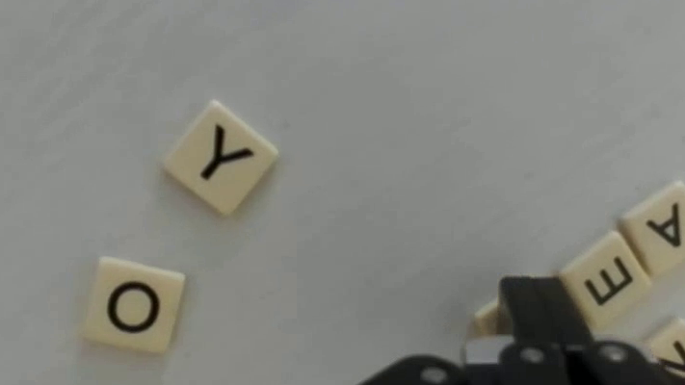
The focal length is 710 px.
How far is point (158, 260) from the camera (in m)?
0.159
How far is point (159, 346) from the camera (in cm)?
15.9
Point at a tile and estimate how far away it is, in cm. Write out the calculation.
Location: (223, 158)
Edges: (186, 132), (254, 185)
Span in the image = √((254 − 186)² + (185 − 132)²) = 86 px
Actual span ≈ 1.8 cm
Depth = focal length × actual span / span in the image = 710 × 1.8 / 86 = 14.9 cm
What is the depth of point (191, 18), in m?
0.152
